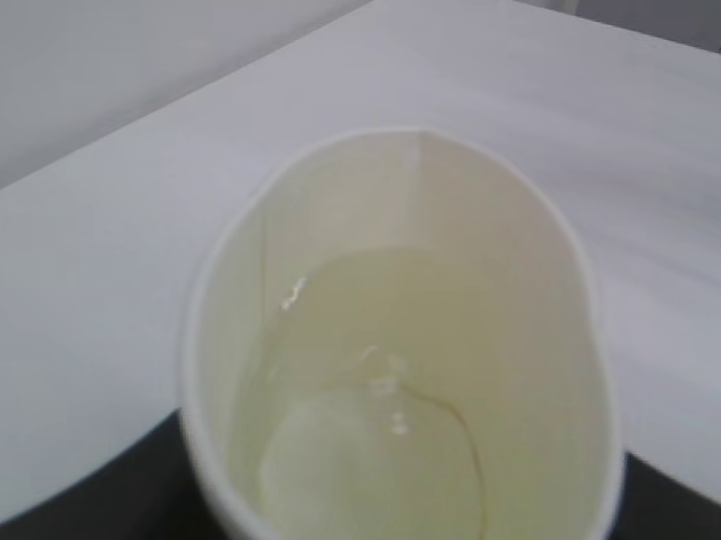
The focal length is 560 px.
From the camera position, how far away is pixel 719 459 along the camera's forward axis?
0.254 m

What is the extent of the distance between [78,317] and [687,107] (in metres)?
0.508

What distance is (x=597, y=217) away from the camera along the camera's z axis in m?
0.374

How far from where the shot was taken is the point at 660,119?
18.88 inches

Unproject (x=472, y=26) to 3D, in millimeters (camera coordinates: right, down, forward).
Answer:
(119, -259, 595)

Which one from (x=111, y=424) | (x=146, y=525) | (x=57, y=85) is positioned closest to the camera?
(x=146, y=525)

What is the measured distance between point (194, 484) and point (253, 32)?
1.607 ft

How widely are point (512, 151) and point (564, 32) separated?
0.264 metres

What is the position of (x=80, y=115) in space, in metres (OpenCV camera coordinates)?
(-0.194, -0.108, 0.392)

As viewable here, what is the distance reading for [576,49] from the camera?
22.56 inches

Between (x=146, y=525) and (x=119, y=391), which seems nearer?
(x=146, y=525)

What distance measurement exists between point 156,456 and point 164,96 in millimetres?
422

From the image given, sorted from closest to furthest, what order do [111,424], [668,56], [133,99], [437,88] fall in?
[111,424], [133,99], [437,88], [668,56]

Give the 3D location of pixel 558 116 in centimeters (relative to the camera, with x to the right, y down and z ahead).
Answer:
(16.6, -12.9, 47.1)

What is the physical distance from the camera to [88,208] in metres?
0.343

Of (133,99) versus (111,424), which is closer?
(111,424)

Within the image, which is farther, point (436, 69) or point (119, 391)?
point (436, 69)

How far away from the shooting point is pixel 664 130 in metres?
0.467

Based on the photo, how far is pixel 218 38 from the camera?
18.35 inches

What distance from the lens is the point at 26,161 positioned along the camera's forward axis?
375 millimetres

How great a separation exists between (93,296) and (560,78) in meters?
0.439

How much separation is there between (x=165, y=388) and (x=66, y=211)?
0.487ft

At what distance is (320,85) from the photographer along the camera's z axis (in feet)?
1.561
